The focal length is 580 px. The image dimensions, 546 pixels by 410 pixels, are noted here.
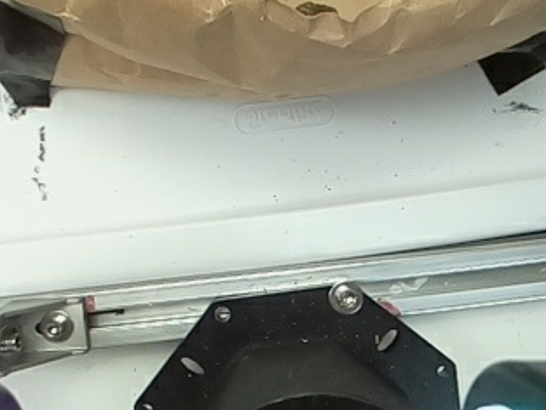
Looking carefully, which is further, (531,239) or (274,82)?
(531,239)

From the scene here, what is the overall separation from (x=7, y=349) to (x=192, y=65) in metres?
0.185

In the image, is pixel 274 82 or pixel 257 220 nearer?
pixel 274 82

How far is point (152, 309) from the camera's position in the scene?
29.2cm

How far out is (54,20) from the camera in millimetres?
175

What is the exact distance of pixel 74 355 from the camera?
0.928ft

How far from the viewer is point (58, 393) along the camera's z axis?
11.89 inches

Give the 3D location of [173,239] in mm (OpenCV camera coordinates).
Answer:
(-50, 18, 289)

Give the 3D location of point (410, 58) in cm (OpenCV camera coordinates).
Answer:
(4.2, -4.5, 17.9)

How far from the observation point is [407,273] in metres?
0.293

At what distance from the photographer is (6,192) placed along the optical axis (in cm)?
28.6

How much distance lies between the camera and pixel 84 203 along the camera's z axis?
0.288 meters

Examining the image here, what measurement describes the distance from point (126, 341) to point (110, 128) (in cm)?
10.9

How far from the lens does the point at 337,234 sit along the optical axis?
291mm

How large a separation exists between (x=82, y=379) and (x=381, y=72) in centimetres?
22.6

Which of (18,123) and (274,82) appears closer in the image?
(274,82)

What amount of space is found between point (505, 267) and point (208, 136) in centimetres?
16.3

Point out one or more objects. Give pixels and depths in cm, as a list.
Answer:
- metal rail (536, 269): 29.7 cm
